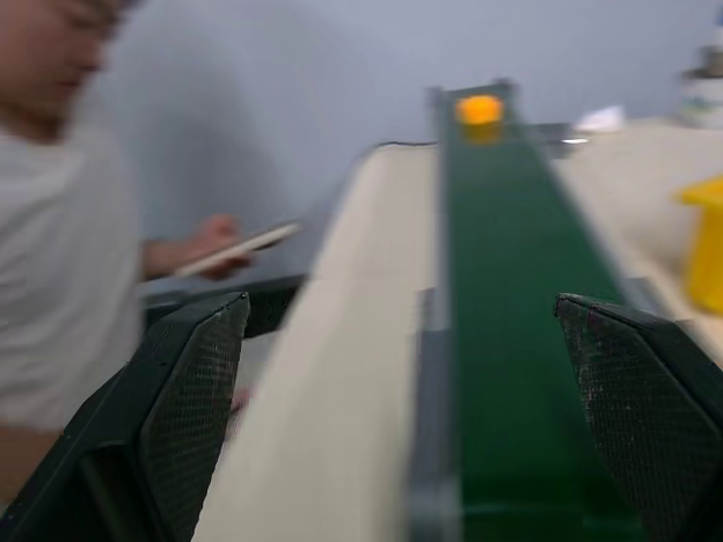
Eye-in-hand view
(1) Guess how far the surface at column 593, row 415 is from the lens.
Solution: The surface at column 593, row 415 is at a depth of 8.9 cm.
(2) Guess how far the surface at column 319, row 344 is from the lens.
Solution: The surface at column 319, row 344 is at a depth of 31.4 cm.
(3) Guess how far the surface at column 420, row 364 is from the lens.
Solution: The surface at column 420, row 364 is at a depth of 16.6 cm.
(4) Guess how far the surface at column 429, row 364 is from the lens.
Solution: The surface at column 429, row 364 is at a depth of 16.4 cm.
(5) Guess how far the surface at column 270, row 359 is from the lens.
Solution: The surface at column 270, row 359 is at a depth of 30.5 cm.
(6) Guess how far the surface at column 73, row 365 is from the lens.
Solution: The surface at column 73, row 365 is at a depth of 50.5 cm.
